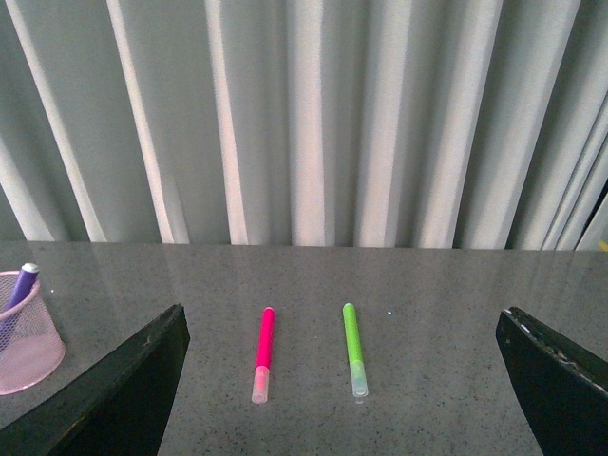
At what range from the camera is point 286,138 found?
61.5 centimetres

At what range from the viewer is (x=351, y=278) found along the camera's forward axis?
0.584 metres

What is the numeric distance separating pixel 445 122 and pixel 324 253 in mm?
282

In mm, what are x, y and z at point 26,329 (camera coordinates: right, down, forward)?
(-282, 98, 379)

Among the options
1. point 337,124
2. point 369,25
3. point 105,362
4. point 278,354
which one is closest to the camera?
point 105,362

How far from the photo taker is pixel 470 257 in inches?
25.16

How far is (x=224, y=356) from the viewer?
44.4cm

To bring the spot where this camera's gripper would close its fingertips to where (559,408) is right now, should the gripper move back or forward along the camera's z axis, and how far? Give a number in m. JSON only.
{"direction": "back", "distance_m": 0.023}

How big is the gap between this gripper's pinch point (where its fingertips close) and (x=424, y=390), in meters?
0.354

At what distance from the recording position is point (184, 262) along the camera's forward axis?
0.626 metres

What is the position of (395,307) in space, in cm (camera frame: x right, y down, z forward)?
(12.6, 10.3, 52.1)

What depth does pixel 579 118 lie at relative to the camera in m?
0.528

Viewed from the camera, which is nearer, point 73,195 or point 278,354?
point 278,354

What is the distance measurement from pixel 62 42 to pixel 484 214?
68.3cm

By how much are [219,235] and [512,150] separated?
0.505 metres

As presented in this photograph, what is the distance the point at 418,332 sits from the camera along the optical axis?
479 millimetres

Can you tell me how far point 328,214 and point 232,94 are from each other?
24.3 centimetres

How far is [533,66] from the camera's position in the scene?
0.505 metres

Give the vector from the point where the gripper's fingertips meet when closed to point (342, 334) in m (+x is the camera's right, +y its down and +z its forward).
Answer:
(0.040, 0.106, 0.374)

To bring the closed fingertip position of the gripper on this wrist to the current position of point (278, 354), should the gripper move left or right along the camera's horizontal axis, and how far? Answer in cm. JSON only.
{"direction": "left", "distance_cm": 3.8}

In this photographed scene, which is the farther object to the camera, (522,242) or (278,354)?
(522,242)

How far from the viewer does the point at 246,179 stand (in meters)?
0.613

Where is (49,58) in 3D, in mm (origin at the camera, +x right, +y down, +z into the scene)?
(-350, -239, 514)

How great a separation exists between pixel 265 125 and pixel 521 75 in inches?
14.72

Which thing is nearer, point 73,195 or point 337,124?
point 337,124

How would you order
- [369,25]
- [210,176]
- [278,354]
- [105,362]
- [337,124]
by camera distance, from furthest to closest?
[210,176] > [337,124] > [369,25] > [278,354] > [105,362]

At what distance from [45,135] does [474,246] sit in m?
0.751
